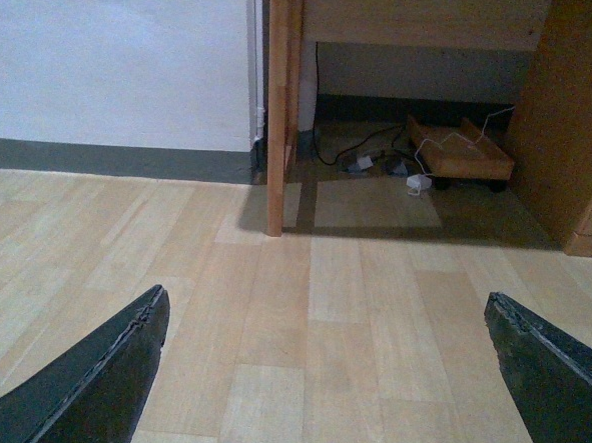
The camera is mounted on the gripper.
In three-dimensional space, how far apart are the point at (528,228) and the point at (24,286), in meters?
Looks like 1.261 meters.

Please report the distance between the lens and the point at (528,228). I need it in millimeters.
Close to 1116 millimeters.

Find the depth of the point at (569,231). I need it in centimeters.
Its depth is about 100.6 centimeters.

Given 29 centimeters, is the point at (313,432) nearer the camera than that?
No.

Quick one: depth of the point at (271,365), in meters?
Depth: 0.692 meters.

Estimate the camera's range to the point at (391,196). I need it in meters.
Maybe 1.254 meters.

